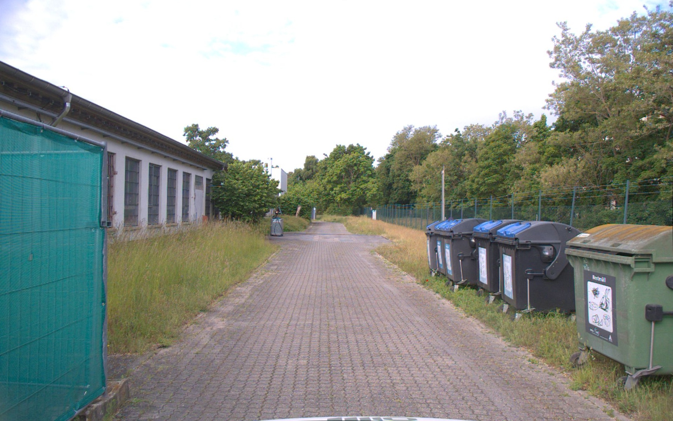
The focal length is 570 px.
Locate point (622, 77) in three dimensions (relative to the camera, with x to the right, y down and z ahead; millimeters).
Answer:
(17228, -7560, 34773)

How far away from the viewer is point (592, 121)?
44391 millimetres

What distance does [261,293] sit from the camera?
11239mm

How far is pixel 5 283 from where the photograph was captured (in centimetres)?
293

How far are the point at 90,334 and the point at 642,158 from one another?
41.1 m

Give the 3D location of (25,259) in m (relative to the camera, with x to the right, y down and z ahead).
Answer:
(-1.73, 0.27, 3.09)

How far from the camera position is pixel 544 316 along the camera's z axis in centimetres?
777

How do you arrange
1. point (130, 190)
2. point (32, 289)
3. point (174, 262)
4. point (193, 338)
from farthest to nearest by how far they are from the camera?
point (130, 190)
point (174, 262)
point (193, 338)
point (32, 289)

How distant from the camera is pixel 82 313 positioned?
386 centimetres

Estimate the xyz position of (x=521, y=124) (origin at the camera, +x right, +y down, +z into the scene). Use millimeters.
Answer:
(21001, -9165, 66163)

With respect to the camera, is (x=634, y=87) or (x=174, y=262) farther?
(x=634, y=87)

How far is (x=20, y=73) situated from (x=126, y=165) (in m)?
7.69

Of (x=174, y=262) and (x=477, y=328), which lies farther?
(x=174, y=262)

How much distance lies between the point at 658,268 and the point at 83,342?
14.9 ft

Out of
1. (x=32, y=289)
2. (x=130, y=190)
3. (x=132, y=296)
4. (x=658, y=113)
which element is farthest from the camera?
(x=658, y=113)

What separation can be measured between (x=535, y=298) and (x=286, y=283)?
653cm

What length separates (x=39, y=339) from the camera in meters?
3.25

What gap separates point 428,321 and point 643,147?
109 feet

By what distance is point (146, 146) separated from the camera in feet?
67.3

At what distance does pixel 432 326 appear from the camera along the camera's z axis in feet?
26.7

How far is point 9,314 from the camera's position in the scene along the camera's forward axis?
300cm

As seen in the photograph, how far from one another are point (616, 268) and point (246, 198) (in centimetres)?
2704
